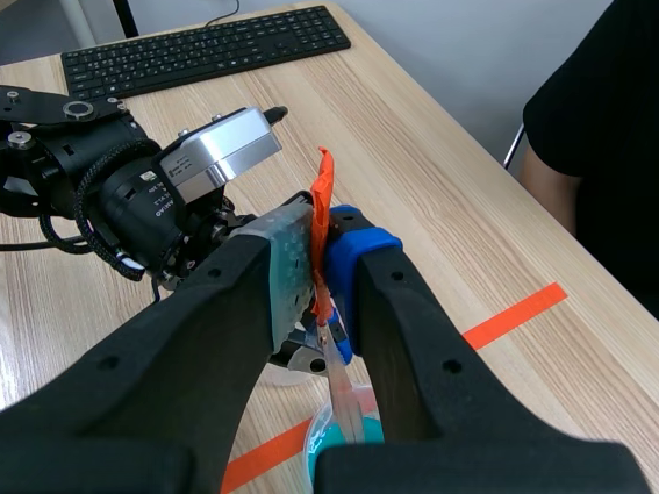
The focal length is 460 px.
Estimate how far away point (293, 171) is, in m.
0.578
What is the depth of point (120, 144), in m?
0.273
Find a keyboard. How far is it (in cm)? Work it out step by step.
Pixel: (138, 66)
Endpoints: (66, 80), (339, 28)
Size in the image = √((339 − 66)² + (80 − 28)²) = 278 px
Actual size ≈ 41.7 cm
Distance from the camera = focal length × actual size / size in the image = 460 × 41.7 / 278 = 69.0 cm
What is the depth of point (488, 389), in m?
0.062
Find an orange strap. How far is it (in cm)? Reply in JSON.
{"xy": [322, 227], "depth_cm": 12.2}
